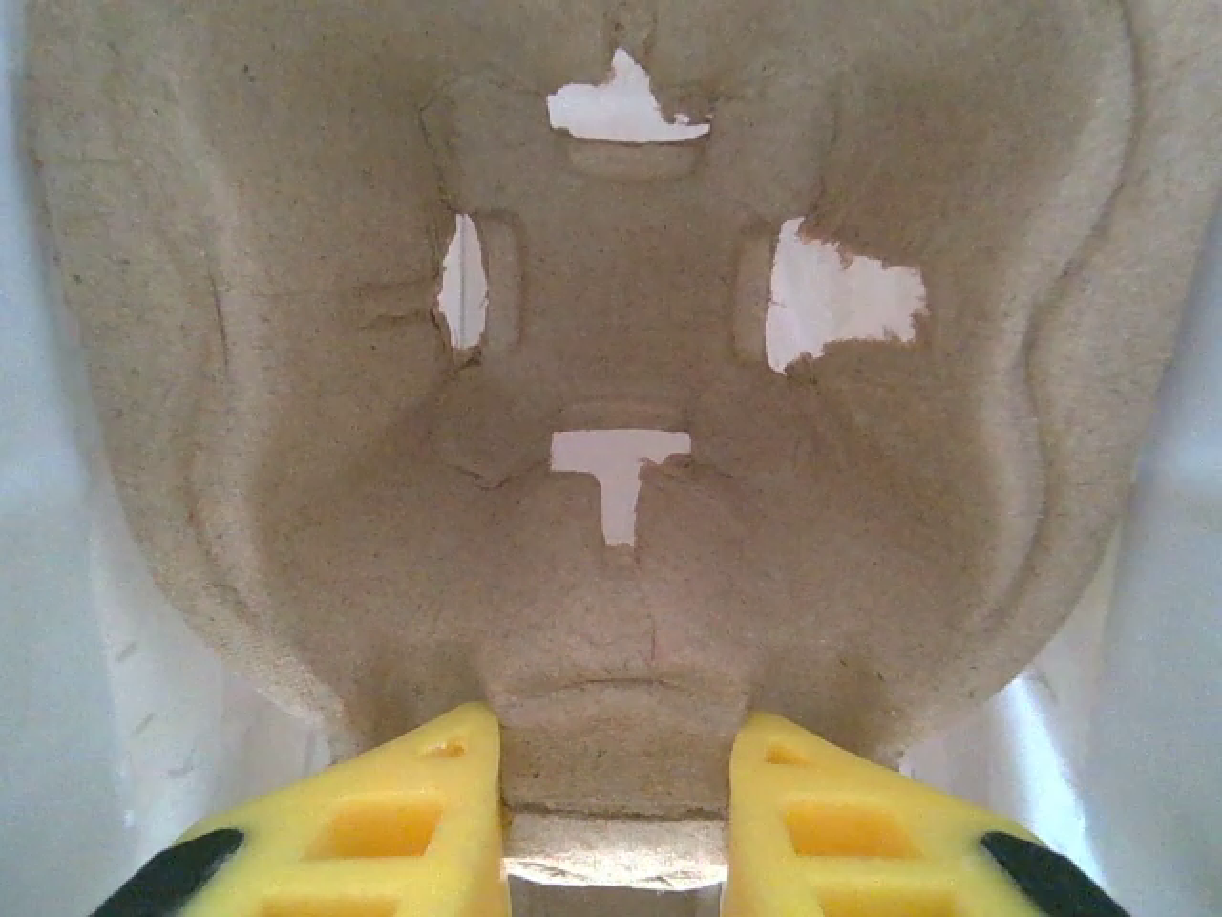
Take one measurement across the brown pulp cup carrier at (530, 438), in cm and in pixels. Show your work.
True size ≈ 10.2 cm
Opposite edges: (109, 438), (1138, 438)
Size in pixels = 1138 - 109 = 1029 px
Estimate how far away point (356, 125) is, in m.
0.081
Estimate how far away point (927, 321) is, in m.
0.084
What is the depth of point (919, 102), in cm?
7.7
